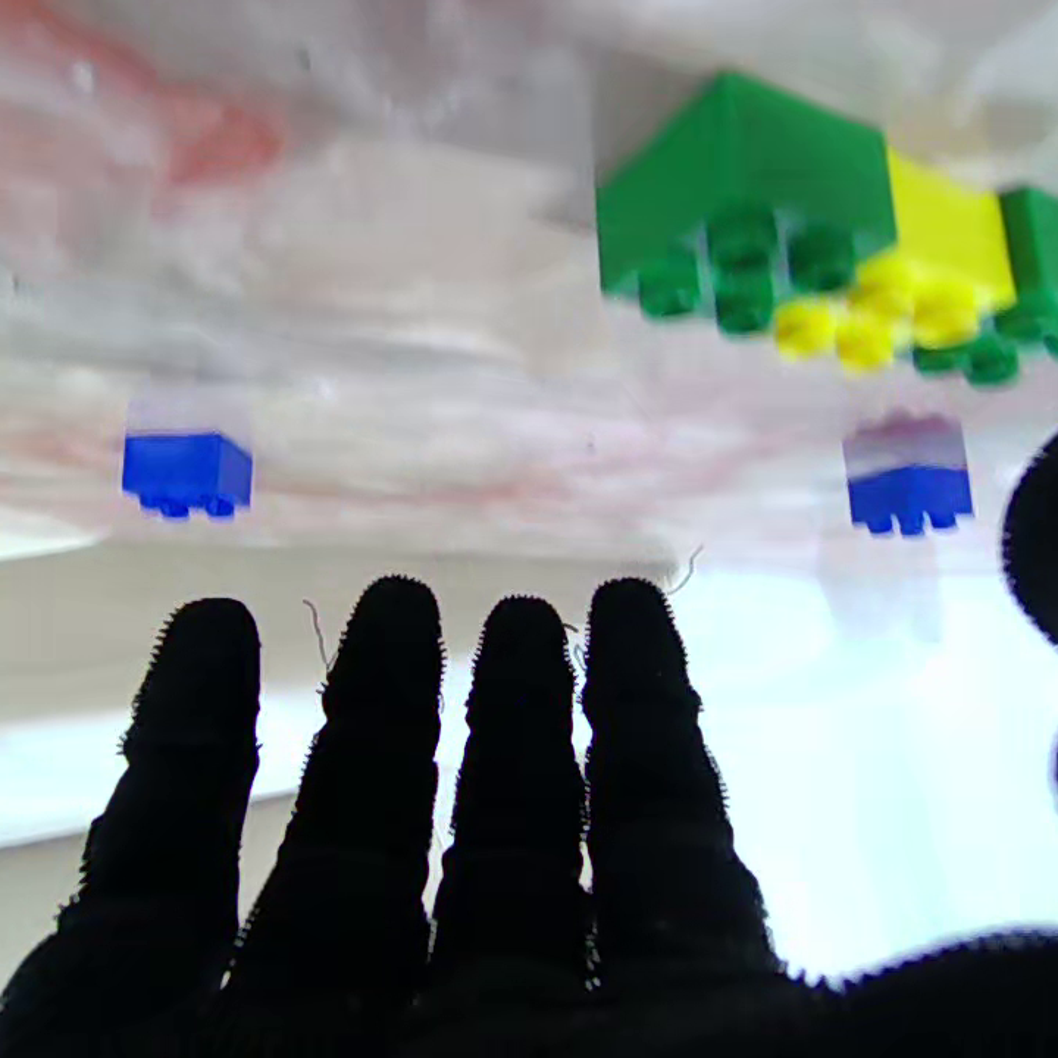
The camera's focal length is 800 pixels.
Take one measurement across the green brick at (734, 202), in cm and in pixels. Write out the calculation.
True size: about 3.5 cm
Opposite edges: (664, 128), (817, 290)
Size in pixels = sqrt((817 - 664)^2 + (290 - 128)^2) = 223 px
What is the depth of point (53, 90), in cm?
11.0
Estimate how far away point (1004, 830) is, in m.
0.59
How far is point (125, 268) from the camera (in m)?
0.16
